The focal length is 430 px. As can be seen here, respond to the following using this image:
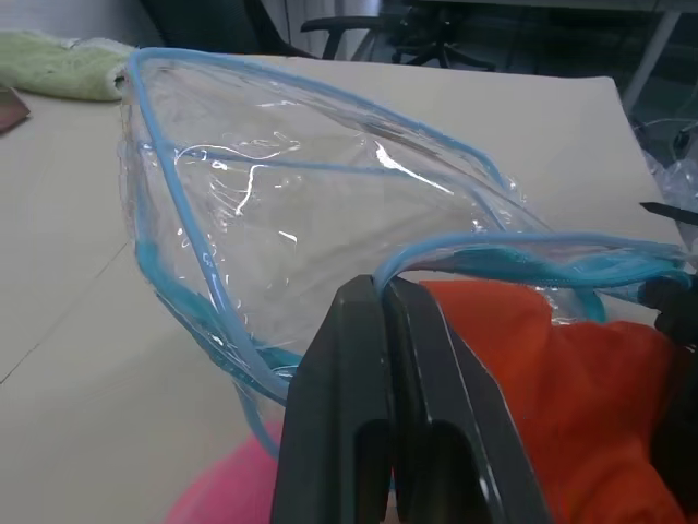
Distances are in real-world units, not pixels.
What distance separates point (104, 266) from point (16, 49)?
453 millimetres

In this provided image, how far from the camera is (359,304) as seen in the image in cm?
7.8

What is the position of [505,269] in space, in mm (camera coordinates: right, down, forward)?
(40, 1, 108)

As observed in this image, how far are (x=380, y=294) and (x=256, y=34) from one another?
3.200 ft

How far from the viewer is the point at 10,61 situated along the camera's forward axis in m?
0.57

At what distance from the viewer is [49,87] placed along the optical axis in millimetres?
567

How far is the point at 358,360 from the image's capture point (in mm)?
65

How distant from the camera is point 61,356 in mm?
277

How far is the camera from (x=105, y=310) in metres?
0.30

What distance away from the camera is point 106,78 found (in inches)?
21.98

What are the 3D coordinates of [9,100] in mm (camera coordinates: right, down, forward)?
(-415, -199, 518)

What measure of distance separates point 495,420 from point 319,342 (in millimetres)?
29

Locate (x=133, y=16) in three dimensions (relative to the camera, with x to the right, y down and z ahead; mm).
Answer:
(-404, -463, 794)

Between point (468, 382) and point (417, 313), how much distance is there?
0.051 ft

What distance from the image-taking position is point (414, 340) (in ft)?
0.22

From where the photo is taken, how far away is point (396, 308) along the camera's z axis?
0.258 ft
